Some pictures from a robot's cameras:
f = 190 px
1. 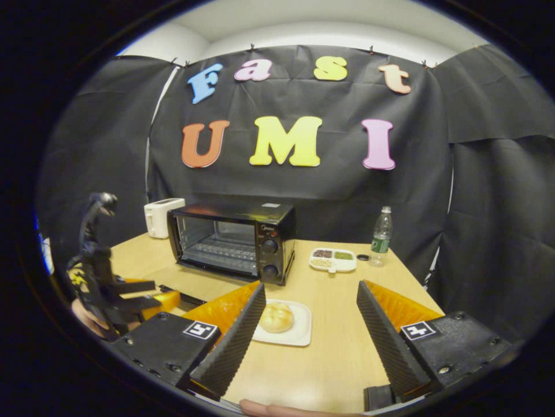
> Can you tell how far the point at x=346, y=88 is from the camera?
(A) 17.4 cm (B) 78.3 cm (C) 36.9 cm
B
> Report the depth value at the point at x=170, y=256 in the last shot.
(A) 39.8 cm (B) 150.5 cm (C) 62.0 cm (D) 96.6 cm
C
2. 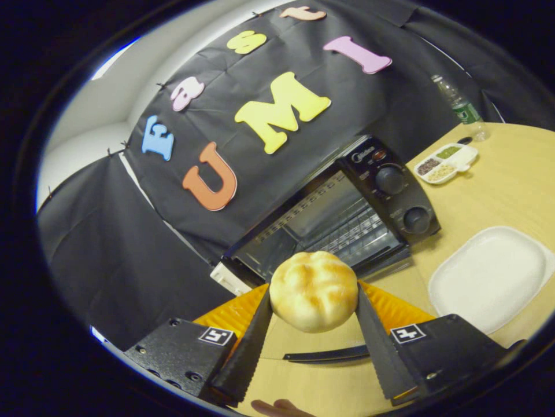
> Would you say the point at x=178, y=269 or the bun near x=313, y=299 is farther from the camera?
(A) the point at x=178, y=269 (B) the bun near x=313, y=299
A
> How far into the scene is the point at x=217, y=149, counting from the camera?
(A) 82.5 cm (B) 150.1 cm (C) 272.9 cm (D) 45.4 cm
A
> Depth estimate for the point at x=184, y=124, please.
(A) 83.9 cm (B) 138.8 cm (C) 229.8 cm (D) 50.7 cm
A
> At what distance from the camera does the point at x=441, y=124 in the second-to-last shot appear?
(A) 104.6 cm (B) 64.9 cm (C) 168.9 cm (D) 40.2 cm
B
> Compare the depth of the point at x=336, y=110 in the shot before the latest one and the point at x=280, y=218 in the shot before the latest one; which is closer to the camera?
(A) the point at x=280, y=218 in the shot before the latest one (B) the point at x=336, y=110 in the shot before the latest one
A
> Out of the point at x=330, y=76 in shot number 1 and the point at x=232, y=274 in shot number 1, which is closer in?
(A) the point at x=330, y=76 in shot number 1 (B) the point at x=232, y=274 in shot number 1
B
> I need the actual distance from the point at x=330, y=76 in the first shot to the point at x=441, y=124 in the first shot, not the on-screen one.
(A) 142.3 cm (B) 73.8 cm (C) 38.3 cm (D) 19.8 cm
B
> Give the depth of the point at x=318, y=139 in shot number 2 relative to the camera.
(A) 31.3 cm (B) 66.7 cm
B
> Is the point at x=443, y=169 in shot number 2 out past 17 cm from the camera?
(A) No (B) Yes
B
